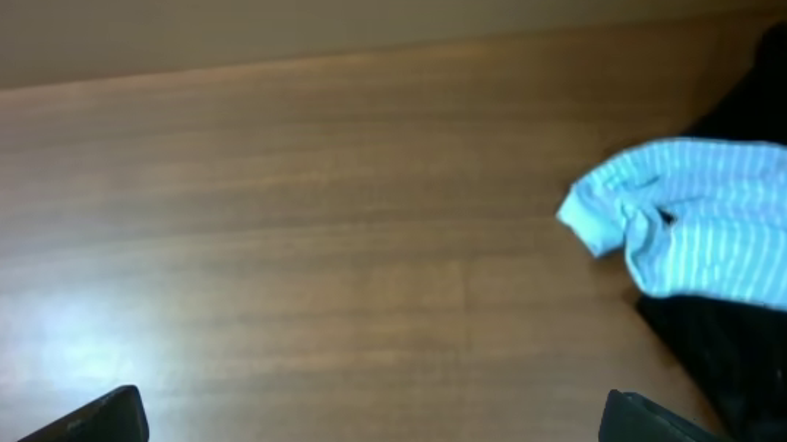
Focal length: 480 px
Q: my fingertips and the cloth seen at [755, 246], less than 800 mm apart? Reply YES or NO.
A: YES
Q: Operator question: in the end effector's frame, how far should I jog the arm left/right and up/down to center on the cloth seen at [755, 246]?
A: 305 mm to the right; 97 mm down
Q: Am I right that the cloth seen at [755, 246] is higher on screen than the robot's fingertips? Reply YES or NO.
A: YES
